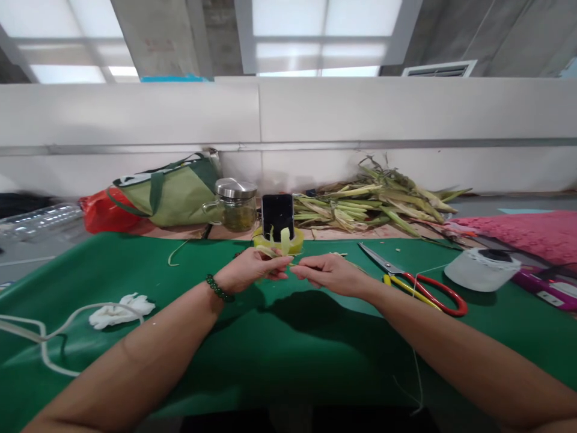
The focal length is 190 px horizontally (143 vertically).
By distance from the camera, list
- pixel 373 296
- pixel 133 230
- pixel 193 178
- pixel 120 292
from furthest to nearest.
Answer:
pixel 133 230
pixel 193 178
pixel 120 292
pixel 373 296

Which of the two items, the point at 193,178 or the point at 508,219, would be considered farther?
the point at 508,219

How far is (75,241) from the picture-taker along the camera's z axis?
1.504 ft

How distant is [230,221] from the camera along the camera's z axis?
1.683ft

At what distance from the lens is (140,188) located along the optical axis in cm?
41.2

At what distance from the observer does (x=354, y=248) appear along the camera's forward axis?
19.07 inches

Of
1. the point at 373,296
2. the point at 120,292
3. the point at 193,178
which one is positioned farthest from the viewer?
the point at 193,178

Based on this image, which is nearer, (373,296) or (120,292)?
(373,296)

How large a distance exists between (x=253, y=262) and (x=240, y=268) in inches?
0.88

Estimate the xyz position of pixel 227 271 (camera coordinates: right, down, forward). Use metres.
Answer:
(-0.086, 0.101, 0.251)

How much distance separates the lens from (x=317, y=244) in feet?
1.64

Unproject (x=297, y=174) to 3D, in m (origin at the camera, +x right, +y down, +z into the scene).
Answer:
(0.034, -0.218, 0.745)

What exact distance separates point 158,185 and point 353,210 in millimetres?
548

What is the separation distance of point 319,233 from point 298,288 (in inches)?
9.34

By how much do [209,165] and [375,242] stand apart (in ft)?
1.82

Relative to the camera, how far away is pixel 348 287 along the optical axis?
256 millimetres

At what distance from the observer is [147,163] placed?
0.57 m

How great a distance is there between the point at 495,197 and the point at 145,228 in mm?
1436

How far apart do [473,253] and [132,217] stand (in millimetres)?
885

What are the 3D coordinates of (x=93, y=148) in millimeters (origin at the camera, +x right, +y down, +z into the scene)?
(-624, -289, 534)

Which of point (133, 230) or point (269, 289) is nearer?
point (269, 289)

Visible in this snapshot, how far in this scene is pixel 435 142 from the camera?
694mm

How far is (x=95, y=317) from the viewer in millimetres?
251
